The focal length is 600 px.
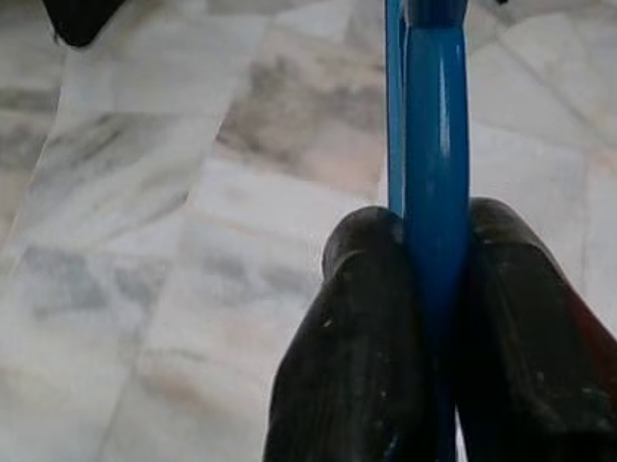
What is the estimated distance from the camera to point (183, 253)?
0.947m

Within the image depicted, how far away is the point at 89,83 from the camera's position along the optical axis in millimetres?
1238

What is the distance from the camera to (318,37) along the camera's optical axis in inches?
47.09

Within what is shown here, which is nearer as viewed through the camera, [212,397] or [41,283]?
[212,397]

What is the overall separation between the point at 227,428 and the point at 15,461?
287 mm

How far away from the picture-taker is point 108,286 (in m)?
0.938

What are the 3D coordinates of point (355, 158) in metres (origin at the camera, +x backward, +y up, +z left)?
(-0.999, 0.121, -0.080)

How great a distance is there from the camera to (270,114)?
1.094 meters

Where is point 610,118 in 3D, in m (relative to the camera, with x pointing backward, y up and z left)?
(-0.958, 0.186, -0.499)

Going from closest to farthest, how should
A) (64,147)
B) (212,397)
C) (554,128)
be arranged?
(212,397)
(554,128)
(64,147)

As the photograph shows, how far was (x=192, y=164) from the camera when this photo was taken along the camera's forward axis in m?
1.055

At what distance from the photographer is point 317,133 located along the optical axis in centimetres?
104.5

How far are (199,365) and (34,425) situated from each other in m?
0.234

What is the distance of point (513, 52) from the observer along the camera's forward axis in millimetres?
1084

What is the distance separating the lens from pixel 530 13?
44.84 inches

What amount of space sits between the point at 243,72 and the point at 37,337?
0.599 metres

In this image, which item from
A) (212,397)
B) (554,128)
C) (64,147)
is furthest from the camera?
(64,147)

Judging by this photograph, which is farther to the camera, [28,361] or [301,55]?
[301,55]

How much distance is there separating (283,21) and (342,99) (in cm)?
27.4

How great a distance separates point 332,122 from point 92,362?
546 millimetres

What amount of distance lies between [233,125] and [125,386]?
0.491m

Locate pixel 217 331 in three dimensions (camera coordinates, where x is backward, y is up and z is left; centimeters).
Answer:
(-85.8, -14.4, 12.8)
